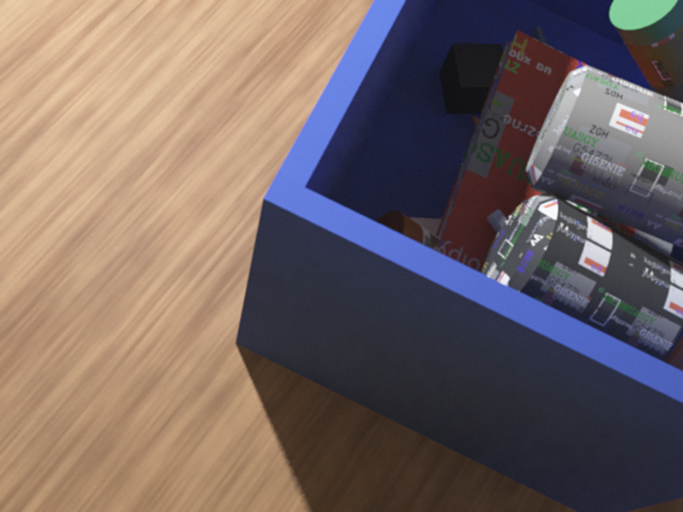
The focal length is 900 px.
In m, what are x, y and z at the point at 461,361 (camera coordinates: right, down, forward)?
(0.060, 0.053, 0.448)

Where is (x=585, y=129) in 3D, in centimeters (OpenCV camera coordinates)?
(12.2, -6.4, 45.1)

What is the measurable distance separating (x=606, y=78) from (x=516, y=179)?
100 millimetres

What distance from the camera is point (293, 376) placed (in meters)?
0.585

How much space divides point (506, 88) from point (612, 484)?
24.6cm

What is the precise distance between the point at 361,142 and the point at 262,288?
19.8cm

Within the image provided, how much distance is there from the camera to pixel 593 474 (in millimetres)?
507

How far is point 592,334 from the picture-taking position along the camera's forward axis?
0.388 meters

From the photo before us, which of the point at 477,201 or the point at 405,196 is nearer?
the point at 477,201

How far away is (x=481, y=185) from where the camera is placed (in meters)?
0.541

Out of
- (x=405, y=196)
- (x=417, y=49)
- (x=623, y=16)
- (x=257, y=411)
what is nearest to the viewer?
(x=623, y=16)

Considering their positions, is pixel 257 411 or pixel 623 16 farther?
pixel 257 411

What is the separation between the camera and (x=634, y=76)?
0.721m

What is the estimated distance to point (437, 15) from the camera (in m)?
0.711

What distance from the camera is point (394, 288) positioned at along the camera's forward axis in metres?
0.408

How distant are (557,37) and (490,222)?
10.39 inches

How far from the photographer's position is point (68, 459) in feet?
1.782

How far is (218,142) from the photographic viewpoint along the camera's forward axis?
0.641 m

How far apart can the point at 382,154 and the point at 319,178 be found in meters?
0.215

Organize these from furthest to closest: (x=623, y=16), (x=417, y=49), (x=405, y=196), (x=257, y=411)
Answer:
1. (x=417, y=49)
2. (x=405, y=196)
3. (x=257, y=411)
4. (x=623, y=16)

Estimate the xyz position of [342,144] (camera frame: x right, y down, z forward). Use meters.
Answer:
(0.001, -0.060, 0.486)

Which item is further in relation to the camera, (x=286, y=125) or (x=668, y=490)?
(x=286, y=125)

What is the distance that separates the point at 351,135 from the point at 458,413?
0.172 meters
